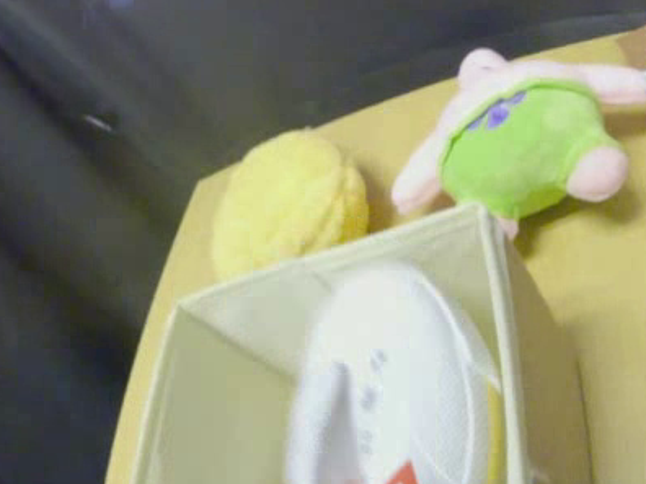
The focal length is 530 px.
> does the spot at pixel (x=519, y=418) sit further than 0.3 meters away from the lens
no
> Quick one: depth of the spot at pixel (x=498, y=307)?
0.184 meters
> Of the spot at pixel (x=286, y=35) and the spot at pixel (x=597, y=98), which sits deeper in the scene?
the spot at pixel (x=286, y=35)
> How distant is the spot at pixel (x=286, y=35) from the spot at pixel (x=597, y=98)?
0.515 meters
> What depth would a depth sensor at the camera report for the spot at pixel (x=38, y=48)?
0.769 meters
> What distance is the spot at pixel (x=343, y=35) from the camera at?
0.744 meters
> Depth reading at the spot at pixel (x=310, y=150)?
0.513 meters
